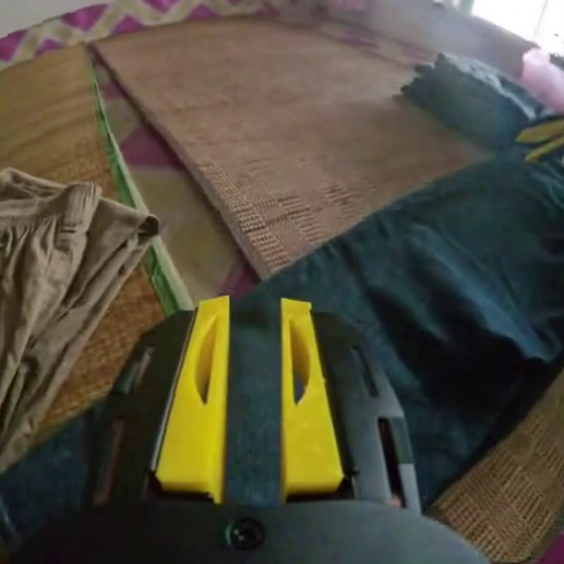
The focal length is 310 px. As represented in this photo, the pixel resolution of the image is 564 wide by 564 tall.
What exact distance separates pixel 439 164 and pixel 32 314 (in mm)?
679

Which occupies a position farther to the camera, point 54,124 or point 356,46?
point 356,46

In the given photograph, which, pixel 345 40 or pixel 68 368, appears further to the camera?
pixel 345 40

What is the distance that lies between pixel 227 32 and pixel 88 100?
2.909 ft

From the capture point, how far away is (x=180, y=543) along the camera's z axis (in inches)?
1.63

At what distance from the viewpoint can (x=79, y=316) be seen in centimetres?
25.2

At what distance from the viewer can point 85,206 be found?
0.304 m

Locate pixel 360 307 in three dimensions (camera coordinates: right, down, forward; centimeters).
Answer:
(8.7, 2.7, 33.6)

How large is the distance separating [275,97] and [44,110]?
22.82 inches

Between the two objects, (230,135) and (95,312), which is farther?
(230,135)

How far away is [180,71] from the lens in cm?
73.8

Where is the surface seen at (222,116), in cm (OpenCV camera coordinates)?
(-11.5, -33.2, 56.1)

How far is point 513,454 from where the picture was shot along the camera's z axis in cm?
24.2

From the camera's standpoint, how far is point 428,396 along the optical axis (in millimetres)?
274

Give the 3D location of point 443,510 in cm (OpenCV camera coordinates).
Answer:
(14.9, 19.9, 20.9)

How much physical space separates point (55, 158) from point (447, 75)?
0.887 m

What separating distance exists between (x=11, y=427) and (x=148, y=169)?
15.85 inches

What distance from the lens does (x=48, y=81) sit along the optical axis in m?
0.706

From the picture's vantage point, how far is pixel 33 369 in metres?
0.213

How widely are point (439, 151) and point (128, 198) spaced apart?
603 mm

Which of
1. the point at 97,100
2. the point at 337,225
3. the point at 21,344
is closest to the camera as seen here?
the point at 21,344

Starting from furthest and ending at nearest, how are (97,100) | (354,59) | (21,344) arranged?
(354,59) > (97,100) > (21,344)

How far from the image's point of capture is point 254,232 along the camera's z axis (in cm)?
37.3
